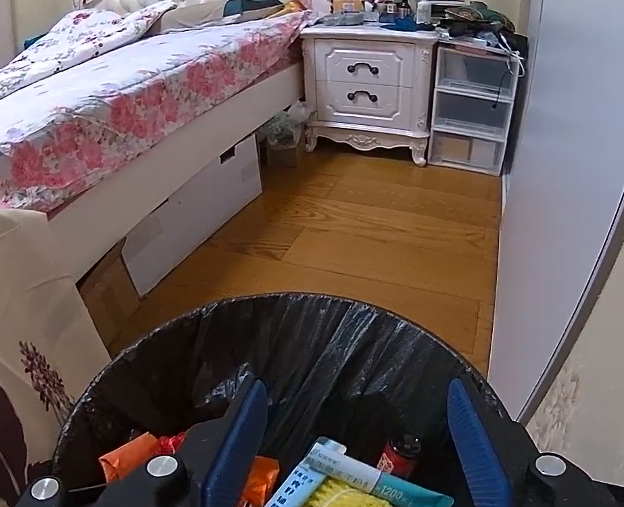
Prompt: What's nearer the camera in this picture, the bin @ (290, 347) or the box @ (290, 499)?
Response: box

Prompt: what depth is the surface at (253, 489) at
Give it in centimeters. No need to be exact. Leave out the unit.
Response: 24

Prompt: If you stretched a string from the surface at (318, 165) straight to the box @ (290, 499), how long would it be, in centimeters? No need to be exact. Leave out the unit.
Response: 159

